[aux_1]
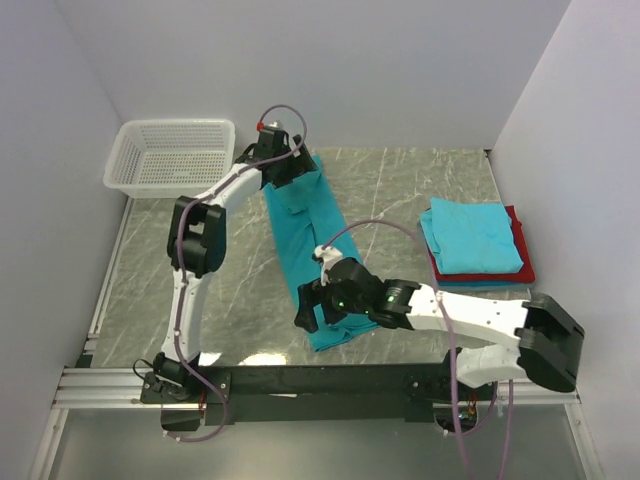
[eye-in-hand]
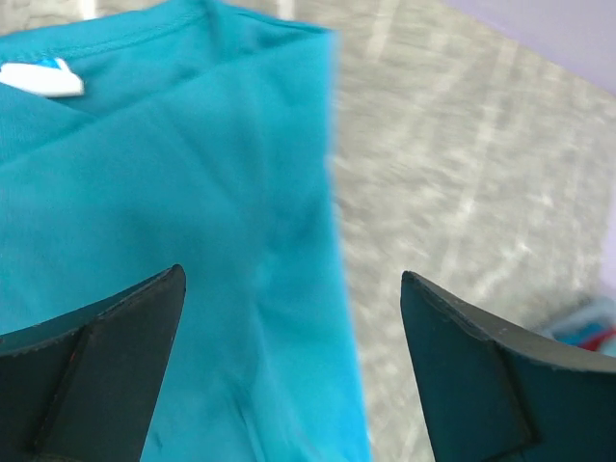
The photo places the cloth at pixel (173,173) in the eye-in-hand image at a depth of 18 centimetres.
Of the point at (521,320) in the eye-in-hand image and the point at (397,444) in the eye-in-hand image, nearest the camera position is the point at (397,444) in the eye-in-hand image.
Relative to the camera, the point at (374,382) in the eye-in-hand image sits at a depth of 30 centimetres.
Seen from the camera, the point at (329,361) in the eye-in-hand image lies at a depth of 26 centimetres.
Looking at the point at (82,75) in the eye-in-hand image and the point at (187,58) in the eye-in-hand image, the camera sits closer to the point at (82,75) in the eye-in-hand image.
